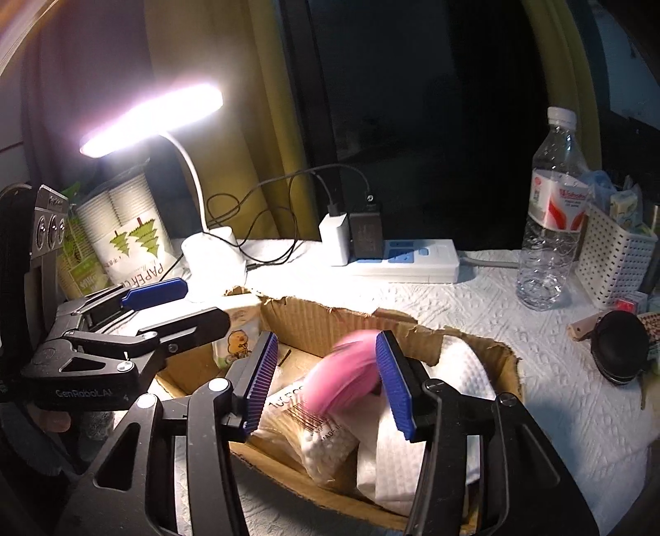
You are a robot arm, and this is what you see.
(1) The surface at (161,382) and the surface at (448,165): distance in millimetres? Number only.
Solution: 742
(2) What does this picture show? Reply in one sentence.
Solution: Black gripper jaws with blue pads reach towards an open cardboard box of assorted items on a white-covered table, with a lit lamp, paper cups and a plastic bottle nearby.
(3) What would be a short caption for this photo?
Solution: Robot gripper over a tabletop box
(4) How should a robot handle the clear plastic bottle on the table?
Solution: Grip it gently around the body, since the thin plastic can crumple if squeezed hard.
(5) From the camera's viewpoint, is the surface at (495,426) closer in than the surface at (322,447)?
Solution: Yes
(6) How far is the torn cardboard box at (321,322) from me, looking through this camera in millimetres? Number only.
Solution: 214
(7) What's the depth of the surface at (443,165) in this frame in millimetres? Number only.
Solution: 600
